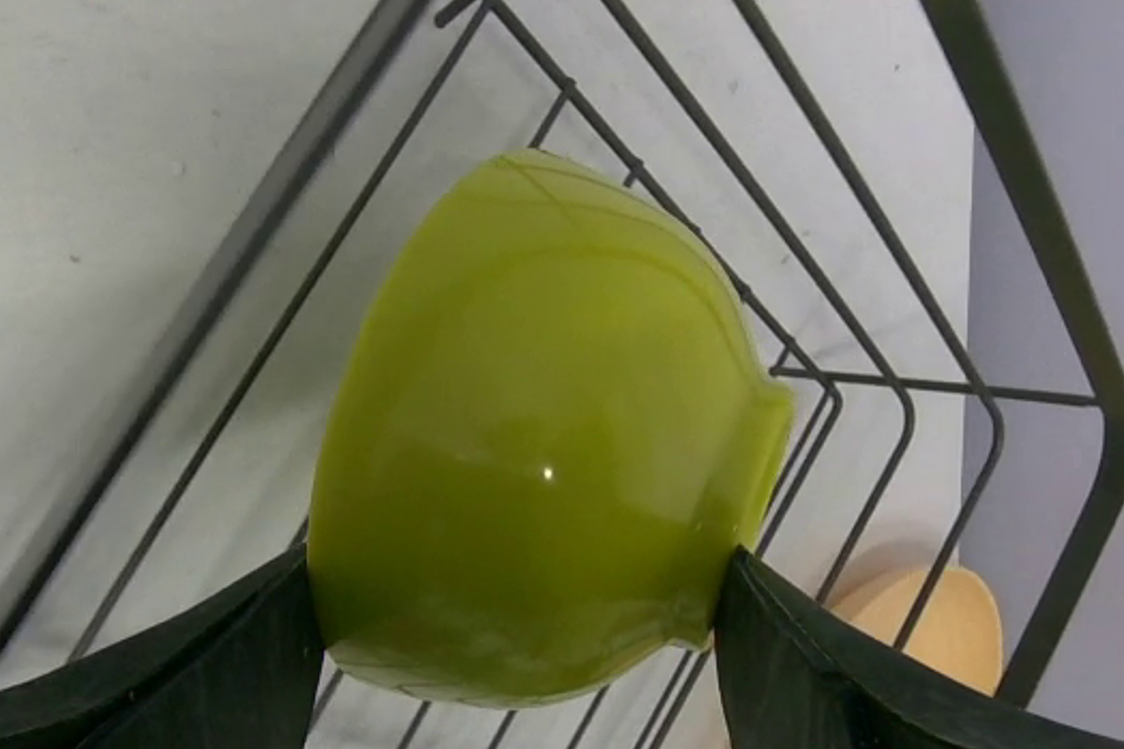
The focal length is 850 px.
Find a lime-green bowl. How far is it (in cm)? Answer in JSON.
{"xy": [558, 430], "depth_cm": 12.0}
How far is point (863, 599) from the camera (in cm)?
36.9
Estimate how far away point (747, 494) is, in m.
0.139
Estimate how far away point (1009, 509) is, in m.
0.467
